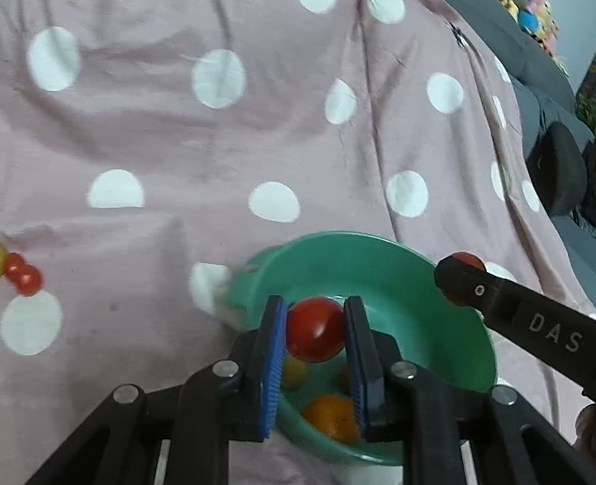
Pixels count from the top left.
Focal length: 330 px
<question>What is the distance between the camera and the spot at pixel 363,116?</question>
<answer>Depth: 47.6cm.</answer>
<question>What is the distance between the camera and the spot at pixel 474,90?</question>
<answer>Depth: 48.4cm.</answer>
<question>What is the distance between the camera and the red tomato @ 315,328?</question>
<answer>Depth: 11.6cm.</answer>
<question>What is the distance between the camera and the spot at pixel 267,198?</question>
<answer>Depth: 43.5cm.</answer>
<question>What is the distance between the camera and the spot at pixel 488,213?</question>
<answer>Depth: 45.9cm.</answer>
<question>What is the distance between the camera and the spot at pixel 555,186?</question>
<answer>Depth: 75.6cm.</answer>
